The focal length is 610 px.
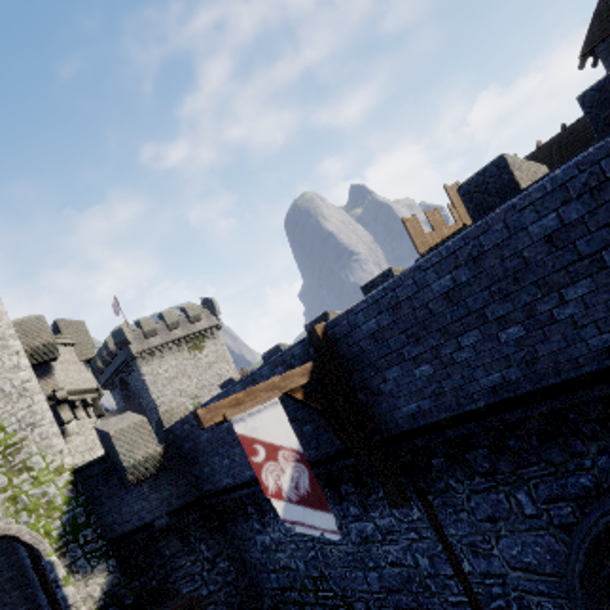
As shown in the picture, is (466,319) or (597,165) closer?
(597,165)

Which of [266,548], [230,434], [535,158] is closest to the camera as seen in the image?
[230,434]

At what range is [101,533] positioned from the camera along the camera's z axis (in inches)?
721

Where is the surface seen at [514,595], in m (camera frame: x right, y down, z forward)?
(3.88, 5.51, 11.26)

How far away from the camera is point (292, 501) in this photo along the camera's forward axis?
10.4 m

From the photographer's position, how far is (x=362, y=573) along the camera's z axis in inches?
572

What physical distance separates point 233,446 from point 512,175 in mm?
9554

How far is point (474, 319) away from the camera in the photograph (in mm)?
9920

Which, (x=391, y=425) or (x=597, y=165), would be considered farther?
(x=391, y=425)

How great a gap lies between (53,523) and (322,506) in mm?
11150

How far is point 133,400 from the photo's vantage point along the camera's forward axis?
60.0 meters

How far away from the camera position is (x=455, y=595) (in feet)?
40.5

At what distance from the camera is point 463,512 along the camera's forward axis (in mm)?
11698

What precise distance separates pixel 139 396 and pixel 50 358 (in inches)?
1354

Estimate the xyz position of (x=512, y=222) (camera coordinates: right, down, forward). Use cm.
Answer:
(282, -106, 911)

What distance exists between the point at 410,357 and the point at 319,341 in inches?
83.7

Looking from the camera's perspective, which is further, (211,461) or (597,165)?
(211,461)

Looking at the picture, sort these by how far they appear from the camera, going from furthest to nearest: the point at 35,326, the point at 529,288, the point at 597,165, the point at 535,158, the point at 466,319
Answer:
the point at 535,158
the point at 35,326
the point at 466,319
the point at 529,288
the point at 597,165

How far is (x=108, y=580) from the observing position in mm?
17708

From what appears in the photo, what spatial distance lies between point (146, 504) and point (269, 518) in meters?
4.12

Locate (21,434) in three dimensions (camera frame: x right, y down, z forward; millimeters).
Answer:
(-9111, 4191, 18118)

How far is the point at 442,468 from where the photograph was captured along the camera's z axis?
38.8ft

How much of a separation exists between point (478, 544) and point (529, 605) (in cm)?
133
